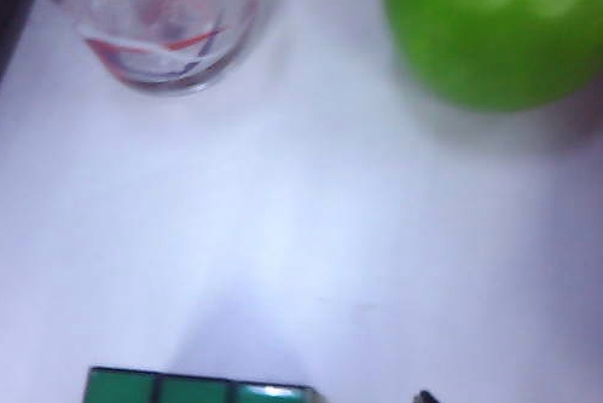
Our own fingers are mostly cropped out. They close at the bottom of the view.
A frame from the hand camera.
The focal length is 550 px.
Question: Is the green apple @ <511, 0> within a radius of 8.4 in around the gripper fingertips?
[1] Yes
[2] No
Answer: 1

